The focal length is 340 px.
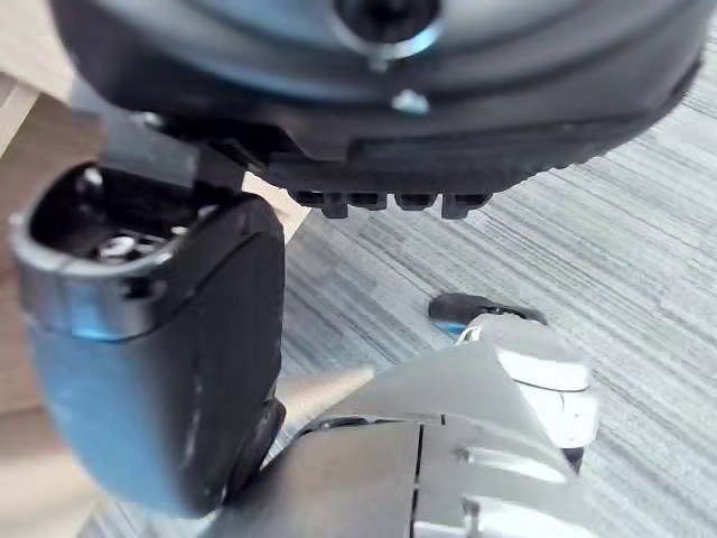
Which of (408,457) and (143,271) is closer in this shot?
(143,271)

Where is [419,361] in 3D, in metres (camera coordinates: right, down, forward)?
(0.021, 0.035, 0.134)

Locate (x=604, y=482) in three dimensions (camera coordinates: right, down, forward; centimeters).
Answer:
(34.6, 30.4, 48.8)

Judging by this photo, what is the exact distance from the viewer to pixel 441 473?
7.1 cm

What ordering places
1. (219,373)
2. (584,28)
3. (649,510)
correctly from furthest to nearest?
(649,510), (219,373), (584,28)

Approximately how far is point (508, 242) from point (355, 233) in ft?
0.879

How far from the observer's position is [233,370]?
0.069 metres

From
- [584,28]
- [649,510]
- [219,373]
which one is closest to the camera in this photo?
[584,28]

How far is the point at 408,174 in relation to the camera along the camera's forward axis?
0.223 feet

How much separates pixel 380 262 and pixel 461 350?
47.6cm

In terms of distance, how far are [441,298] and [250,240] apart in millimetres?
527

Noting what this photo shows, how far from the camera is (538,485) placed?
78 millimetres

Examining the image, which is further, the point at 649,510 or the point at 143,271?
the point at 649,510

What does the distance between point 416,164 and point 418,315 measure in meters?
0.541

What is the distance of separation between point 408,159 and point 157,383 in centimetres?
5.6

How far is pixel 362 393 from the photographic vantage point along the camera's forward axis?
0.352 feet

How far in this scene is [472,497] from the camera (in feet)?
0.223

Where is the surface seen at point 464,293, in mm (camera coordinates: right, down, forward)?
(166, 33, 570)

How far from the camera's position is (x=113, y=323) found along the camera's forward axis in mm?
48

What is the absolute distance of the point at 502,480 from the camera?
74 millimetres

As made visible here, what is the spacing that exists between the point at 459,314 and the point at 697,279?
1.117 ft

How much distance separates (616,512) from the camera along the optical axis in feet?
1.571

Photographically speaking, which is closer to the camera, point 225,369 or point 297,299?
point 225,369
